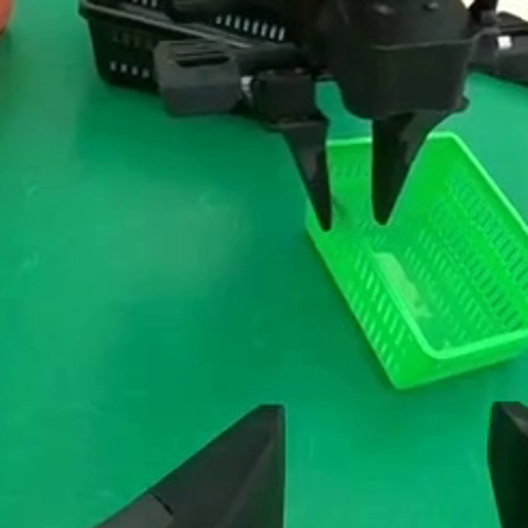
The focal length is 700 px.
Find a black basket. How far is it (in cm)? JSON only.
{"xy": [127, 20], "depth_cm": 40.7}
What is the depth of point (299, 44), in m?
0.299
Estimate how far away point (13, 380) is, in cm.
30.7
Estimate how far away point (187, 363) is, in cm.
33.7
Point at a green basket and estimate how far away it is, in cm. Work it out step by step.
Location: (456, 288)
Edges: (343, 296), (508, 204)
Size in the image = √((508 - 343)² + (296 - 204)²) = 189 px
True size ≈ 10.9 cm
Depth = focal length · true size / size in the image = 700 · 10.9 / 189 = 40.4 cm
